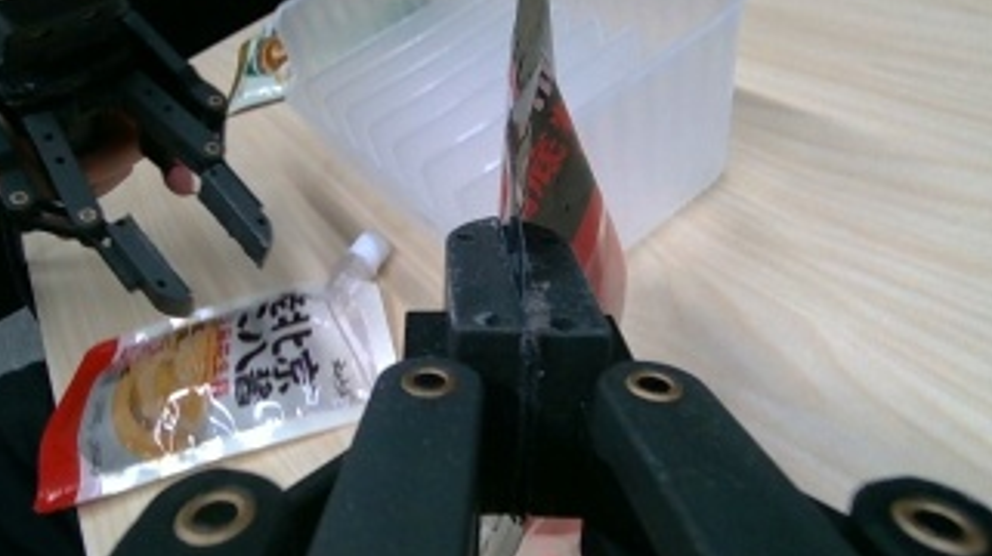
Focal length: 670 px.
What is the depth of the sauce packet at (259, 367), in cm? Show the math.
Physical span ≈ 16.0 cm
Endpoints: (42, 457), (385, 316)
Span in the image = √((385 - 42)² + (457 - 316)²) = 371 px
Depth = focal length · physical span / span in the image = 670 · 16.0 / 371 = 28.9 cm
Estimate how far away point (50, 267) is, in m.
0.44
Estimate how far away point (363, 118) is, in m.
0.35
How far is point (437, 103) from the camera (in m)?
0.35
